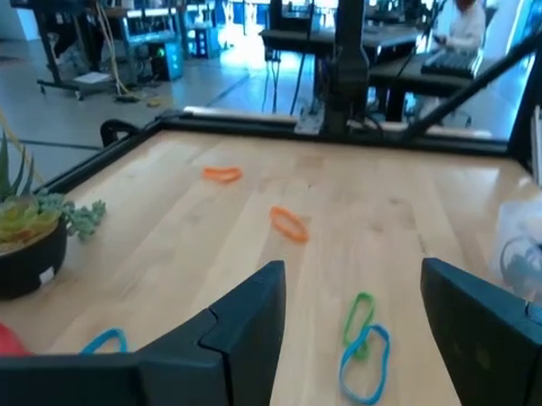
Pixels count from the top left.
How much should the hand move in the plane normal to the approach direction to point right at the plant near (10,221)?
left: 0.272 m; down: 0.062 m
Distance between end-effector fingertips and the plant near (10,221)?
0.336 m
